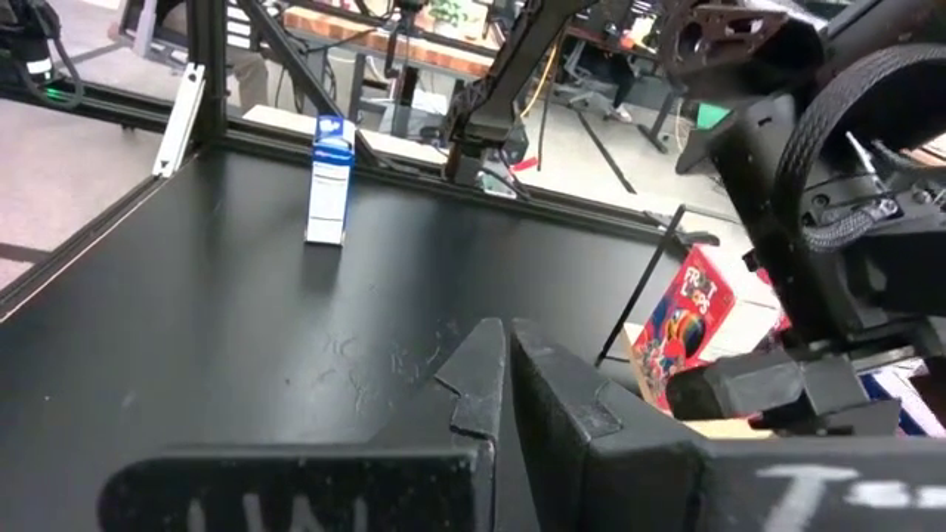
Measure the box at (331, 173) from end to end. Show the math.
Real size: about 13.6 cm
Edge pixels: (325, 242), (336, 117)
Size in the image = sqrt((336 - 325)^2 + (242 - 117)^2) = 125 px
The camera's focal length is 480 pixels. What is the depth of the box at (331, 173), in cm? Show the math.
Depth = focal length * real size / size in the image = 480 * 13.6 / 125 = 52.2 cm
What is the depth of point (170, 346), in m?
0.380
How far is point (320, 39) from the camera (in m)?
1.547
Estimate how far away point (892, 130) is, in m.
0.189
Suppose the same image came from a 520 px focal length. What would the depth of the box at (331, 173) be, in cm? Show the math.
Depth = focal length * real size / size in the image = 520 * 13.6 / 125 = 56.6 cm
